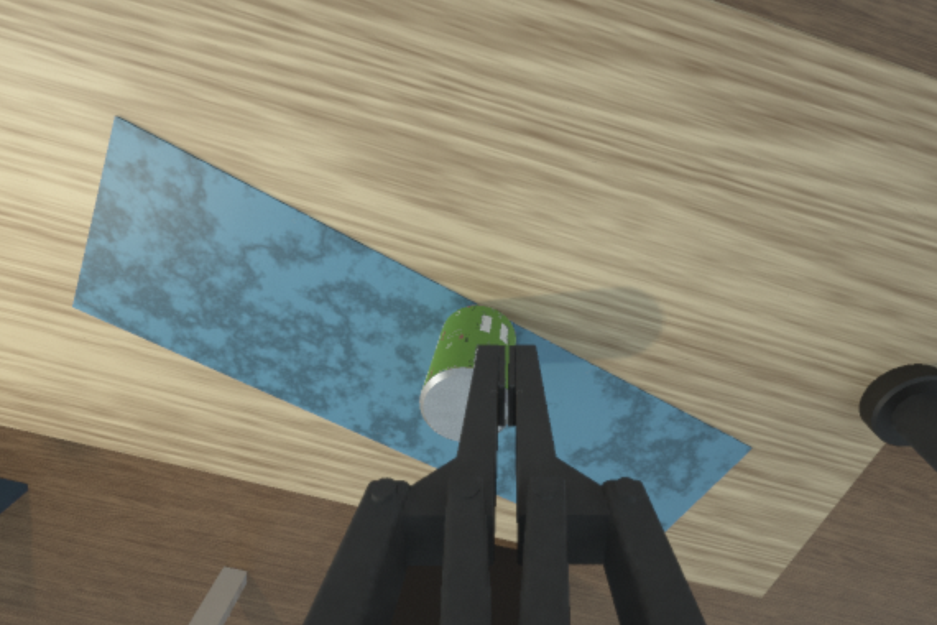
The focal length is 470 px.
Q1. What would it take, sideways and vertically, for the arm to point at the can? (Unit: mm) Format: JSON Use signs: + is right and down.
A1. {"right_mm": -40, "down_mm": 130}

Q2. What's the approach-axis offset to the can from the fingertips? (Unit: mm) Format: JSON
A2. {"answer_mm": 187}

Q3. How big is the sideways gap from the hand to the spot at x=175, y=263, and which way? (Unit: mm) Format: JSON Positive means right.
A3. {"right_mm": -318}

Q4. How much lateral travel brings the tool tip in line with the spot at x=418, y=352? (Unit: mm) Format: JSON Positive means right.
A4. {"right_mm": -93}

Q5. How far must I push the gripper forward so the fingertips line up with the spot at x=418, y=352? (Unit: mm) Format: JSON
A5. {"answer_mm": 293}

